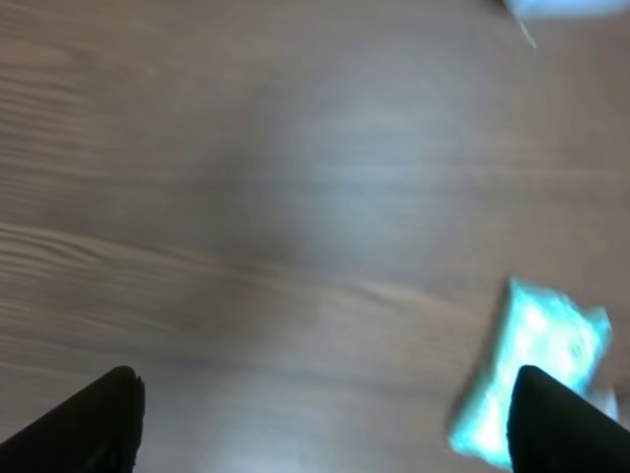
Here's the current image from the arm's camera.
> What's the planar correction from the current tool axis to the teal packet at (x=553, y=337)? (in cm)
16.9 right and 15.5 down
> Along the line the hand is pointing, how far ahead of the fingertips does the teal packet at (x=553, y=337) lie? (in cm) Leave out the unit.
20.4
